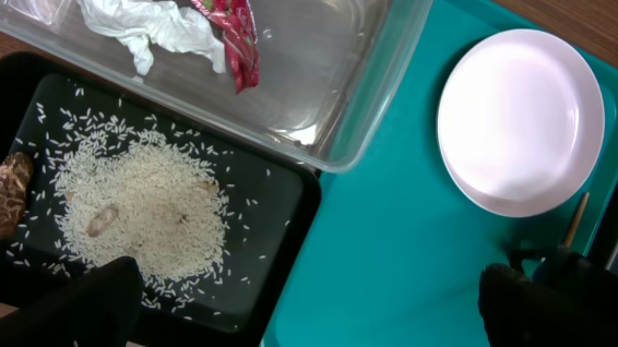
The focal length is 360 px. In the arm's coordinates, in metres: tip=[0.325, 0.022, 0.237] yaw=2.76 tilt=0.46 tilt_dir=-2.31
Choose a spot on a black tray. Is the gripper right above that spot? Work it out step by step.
Black tray: at (28, 80)
Spot straight below the gripper: (268, 179)
Error right in the image ≈ -0.199 m
Error up in the image ≈ 0.084 m
Image right, in the arm's axes = (cos(yaw), sin(yaw)) = (cos(2.76), sin(2.76)) = (-0.928, 0.372)
Image up, in the arm's axes = (-sin(yaw), cos(yaw)) = (-0.372, -0.928)
Move = error right * image right + error up * image up = -0.199 * (-0.928, 0.372) + 0.084 * (-0.372, -0.928) = (0.153, -0.152) m
Goal = tip + move = (0.325, 0.022) + (0.153, -0.152) = (0.478, -0.130) m
Distance to move = sqrt(0.153^2 + (-0.152)^2) = 0.216 m
Lined up (within 0.02 m)? 0.216 >= 0.02, so no
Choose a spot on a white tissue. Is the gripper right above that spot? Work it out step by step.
White tissue: at (122, 15)
Spot straight below the gripper: (268, 179)
Error right in the image ≈ -0.112 m
Error up in the image ≈ 0.129 m
Image right, in the arm's axes = (cos(yaw), sin(yaw)) = (cos(2.76), sin(2.76)) = (-0.928, 0.372)
Image up, in the arm's axes = (-sin(yaw), cos(yaw)) = (-0.372, -0.928)
Move = error right * image right + error up * image up = -0.112 * (-0.928, 0.372) + 0.129 * (-0.372, -0.928) = (0.056, -0.161) m
Goal = tip + move = (0.325, 0.022) + (0.056, -0.161) = (0.381, -0.139) m
Distance to move = sqrt(0.056^2 + (-0.161)^2) = 0.170 m
Lined up (within 0.02 m)? 0.170 >= 0.02, so no
